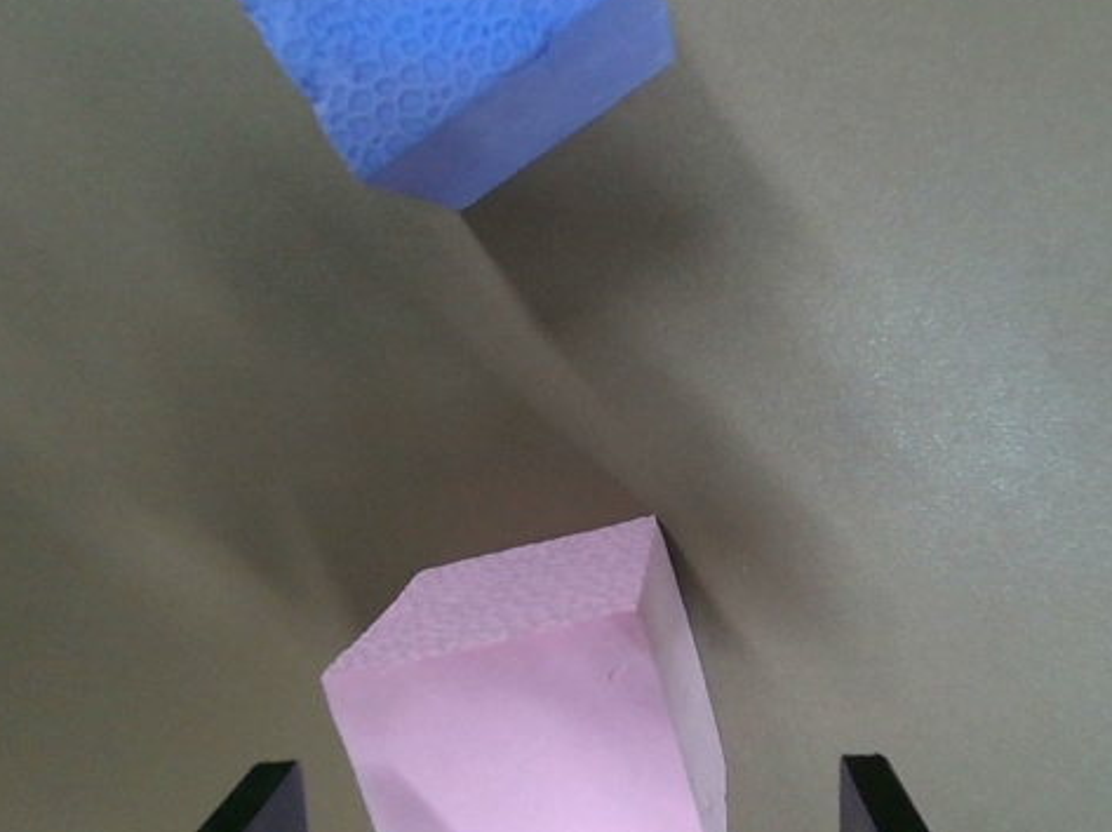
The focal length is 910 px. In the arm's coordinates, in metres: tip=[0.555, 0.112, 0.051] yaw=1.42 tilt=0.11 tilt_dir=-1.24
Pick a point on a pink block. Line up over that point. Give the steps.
Pink block: pixel (541, 786)
Going straight down, the gripper lands at: (575, 769)
Gap right in the picture ~ -0.004 m
Gap up in the picture ~ 0.002 m
Picture right, in the arm's axes = (cos(yaw), sin(yaw)) = (cos(1.42), sin(1.42)) = (0.150, 0.989)
Picture up, in the arm's axes = (-sin(yaw), cos(yaw)) = (-0.989, 0.150)
Move = gap right * picture right + gap up * picture up = -0.004 * (0.150, 0.989) + 0.002 * (-0.989, 0.150) = (-0.003, -0.004) m
Goal = tip + move = (0.555, 0.112) + (-0.003, -0.004) = (0.552, 0.108) m
Length of the move = sqrt((-0.003)**2 + (-0.004)**2) = 0.005 m
Lined up before the move (within 0.02 m)? 0.005 < 0.02, so yes
